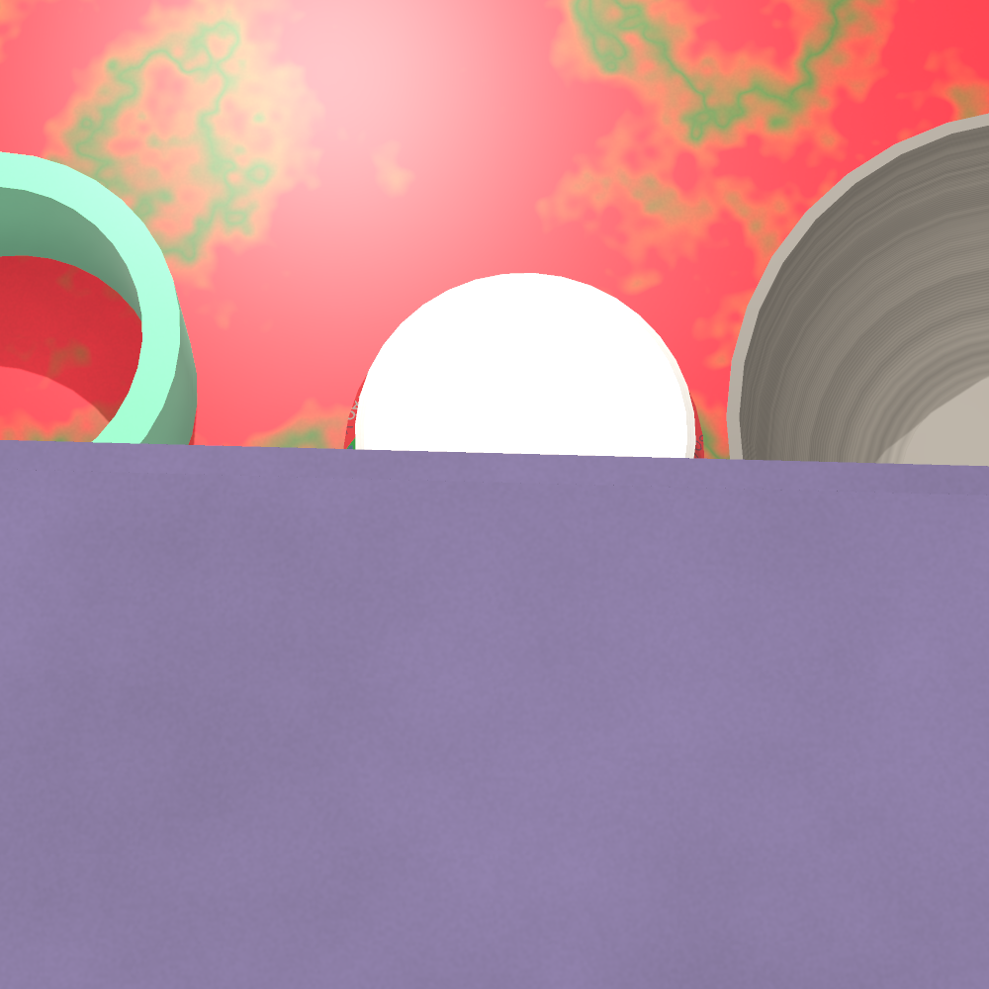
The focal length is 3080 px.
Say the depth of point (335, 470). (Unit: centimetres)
40.5

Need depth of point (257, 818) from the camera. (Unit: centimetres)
39.2

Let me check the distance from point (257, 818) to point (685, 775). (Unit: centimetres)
5.5

